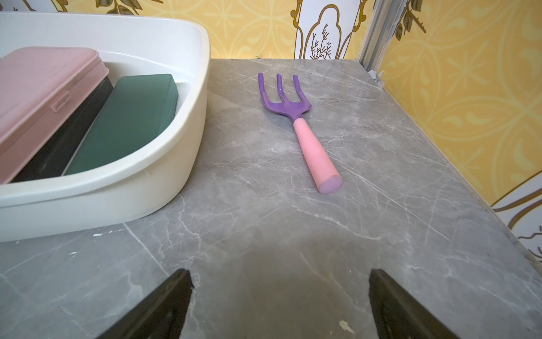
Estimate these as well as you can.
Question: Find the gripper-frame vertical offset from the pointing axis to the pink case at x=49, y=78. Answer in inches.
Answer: up 3.1 inches

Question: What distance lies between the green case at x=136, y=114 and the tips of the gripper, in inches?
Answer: 9.0 inches

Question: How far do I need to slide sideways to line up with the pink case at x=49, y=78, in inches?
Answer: left 9.2 inches

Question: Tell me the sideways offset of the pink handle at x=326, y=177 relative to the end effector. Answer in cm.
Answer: right 5.0 centimetres

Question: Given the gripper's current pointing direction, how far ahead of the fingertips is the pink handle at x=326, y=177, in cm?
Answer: 10.6 centimetres

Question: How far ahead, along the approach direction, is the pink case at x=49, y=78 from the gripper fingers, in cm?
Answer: 15.1 centimetres

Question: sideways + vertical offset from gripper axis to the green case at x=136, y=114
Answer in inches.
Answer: left 6.3 inches, up 1.7 inches

